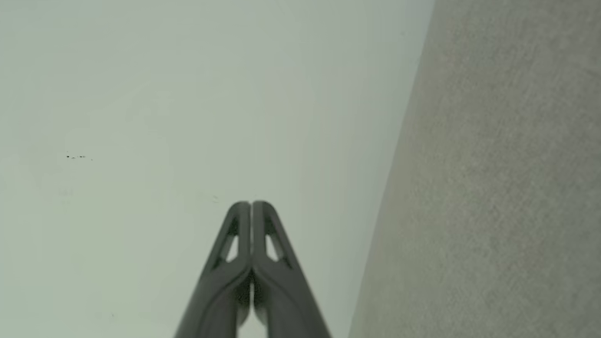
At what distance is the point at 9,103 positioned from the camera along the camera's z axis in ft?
1.822

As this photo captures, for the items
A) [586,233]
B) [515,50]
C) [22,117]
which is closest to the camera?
[586,233]

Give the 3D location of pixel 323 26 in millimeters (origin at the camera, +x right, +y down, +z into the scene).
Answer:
(31, -203, 552)

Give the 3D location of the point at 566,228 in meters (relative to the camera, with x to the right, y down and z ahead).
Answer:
(0.120, 0.027, 0.182)

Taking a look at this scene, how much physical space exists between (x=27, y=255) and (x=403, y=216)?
2.438ft

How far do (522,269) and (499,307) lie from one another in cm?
3.1

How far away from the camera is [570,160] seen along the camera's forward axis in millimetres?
182

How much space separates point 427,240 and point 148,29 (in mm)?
470

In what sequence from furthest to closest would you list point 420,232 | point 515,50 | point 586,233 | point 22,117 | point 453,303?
point 22,117, point 420,232, point 453,303, point 515,50, point 586,233

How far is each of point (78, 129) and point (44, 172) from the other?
0.378 ft

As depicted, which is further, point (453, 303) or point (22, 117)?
point (22, 117)

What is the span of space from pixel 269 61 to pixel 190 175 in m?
0.244

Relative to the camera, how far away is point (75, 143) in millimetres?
602

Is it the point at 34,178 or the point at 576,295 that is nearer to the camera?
the point at 576,295

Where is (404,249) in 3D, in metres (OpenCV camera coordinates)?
(0.100, 0.079, 0.378)

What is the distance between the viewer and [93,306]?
74.2 cm

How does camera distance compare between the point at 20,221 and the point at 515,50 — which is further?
the point at 20,221

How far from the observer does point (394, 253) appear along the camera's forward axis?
0.407 meters

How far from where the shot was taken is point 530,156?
206 mm

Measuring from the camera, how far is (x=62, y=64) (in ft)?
1.775

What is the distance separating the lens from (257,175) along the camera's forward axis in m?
0.672

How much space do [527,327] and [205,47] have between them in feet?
1.671

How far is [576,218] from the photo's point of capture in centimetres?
17.7
